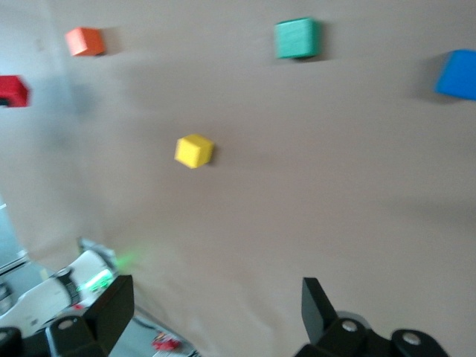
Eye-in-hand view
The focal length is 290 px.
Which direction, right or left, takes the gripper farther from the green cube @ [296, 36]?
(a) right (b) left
(b) left
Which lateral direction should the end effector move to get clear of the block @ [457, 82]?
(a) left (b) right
(a) left
